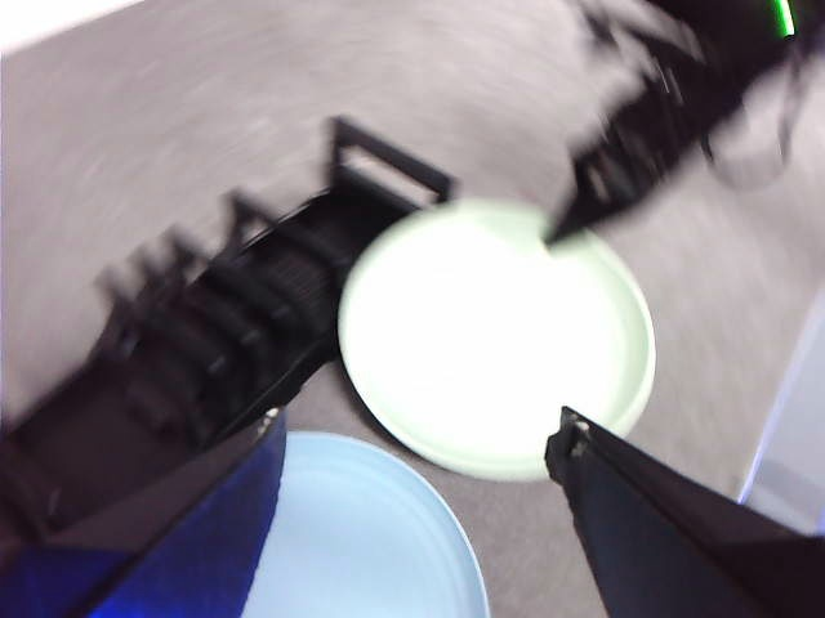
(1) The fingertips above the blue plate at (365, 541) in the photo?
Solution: Yes
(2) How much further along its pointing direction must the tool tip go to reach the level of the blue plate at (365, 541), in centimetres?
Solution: 16.4 cm
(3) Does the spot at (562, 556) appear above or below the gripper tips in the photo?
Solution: Below
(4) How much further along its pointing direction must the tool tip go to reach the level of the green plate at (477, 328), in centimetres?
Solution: 29.1 cm
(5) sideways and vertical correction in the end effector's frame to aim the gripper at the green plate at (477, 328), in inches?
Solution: Right 1.6 in, down 3.6 in
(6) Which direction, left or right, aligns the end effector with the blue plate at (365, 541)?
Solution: Left
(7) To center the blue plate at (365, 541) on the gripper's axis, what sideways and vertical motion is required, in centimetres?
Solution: Left 3.4 cm, down 17.1 cm
